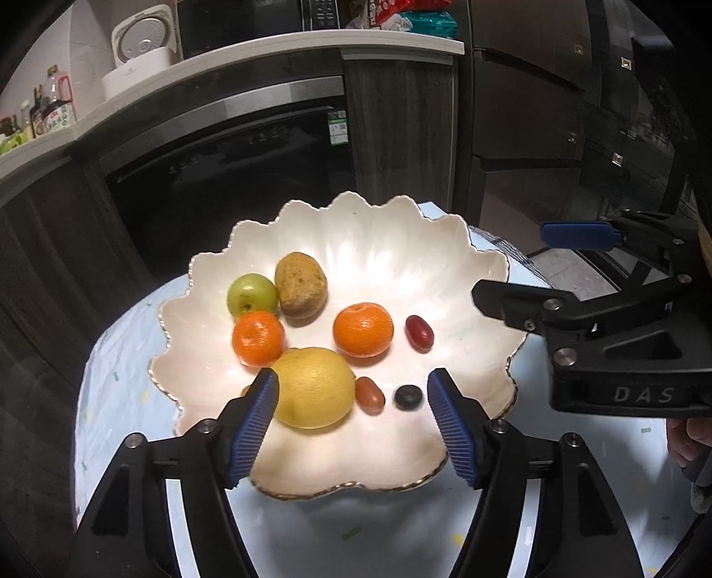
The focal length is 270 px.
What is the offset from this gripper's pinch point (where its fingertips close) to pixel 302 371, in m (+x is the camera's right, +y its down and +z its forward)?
(-0.029, 0.006, 0.025)

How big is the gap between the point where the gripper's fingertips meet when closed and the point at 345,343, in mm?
67

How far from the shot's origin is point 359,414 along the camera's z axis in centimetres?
18.6

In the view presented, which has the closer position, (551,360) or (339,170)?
(551,360)

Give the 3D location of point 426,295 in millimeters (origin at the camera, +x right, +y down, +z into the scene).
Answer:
(71, -6, 256)

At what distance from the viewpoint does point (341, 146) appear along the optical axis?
0.59m

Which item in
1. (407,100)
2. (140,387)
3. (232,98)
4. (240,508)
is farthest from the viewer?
(407,100)

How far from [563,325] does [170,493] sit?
0.874 feet

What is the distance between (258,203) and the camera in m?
0.61

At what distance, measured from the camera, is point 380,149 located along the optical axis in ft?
2.06

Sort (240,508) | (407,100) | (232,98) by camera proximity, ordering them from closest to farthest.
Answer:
1. (240,508)
2. (232,98)
3. (407,100)

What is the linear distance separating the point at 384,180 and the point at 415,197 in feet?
0.42

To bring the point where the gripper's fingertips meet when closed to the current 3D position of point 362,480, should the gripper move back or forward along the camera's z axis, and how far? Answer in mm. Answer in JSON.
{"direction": "back", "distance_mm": 18}

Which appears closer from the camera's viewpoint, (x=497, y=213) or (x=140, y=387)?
(x=140, y=387)

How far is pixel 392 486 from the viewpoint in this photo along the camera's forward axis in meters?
0.10

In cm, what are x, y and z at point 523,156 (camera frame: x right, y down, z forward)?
(55.6, -47.2, 66.7)

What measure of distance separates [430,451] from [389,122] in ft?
2.31

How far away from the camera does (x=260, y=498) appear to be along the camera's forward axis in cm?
14.8

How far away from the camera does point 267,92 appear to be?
432 mm

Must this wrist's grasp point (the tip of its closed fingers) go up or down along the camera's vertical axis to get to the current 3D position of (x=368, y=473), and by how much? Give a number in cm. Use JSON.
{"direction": "down", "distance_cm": 5.6}

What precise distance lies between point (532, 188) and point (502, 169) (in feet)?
0.68

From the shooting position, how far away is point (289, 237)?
0.29 m

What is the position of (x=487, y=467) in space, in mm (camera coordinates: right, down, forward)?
(38, 46, 59)

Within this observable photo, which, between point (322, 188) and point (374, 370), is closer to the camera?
point (374, 370)

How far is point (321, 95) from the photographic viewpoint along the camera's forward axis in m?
0.48

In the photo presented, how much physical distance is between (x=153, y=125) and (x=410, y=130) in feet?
2.07

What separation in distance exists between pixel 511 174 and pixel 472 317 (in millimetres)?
725
